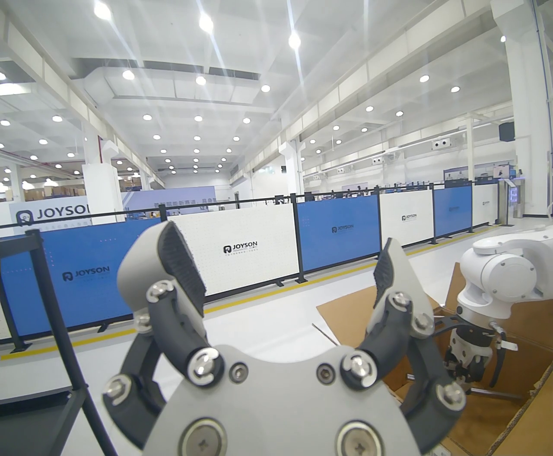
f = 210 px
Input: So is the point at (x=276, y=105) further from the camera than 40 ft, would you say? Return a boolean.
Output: False
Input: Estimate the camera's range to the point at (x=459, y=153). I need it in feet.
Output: Approximately 20 ft.
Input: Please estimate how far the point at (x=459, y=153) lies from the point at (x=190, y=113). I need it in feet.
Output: Approximately 28 ft.
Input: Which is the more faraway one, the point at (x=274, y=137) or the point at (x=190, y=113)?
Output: The point at (x=274, y=137).
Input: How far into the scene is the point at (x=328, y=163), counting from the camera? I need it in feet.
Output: Approximately 27 ft.
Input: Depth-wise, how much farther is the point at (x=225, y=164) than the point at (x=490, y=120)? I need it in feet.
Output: Approximately 9 ft.
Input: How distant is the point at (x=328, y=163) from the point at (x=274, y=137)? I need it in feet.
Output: Approximately 8 ft.
